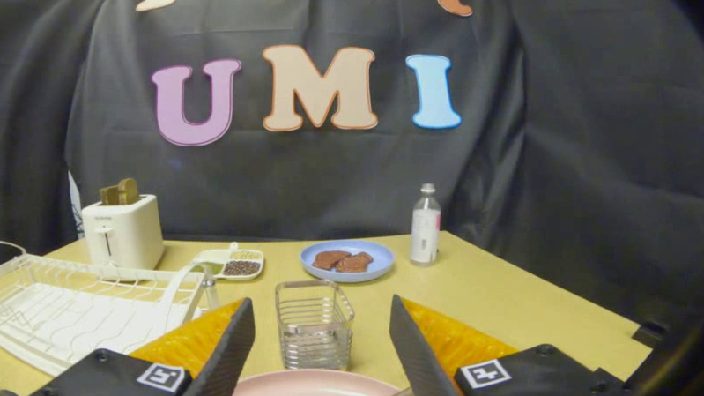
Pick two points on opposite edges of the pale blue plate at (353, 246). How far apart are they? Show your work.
Actual size ≈ 20.7 cm
Edge pixels: (300, 261), (393, 261)
Size in the image = 393 - 300 = 93 px
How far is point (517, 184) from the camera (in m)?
0.99
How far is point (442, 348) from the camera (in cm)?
8.7
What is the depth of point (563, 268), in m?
0.75
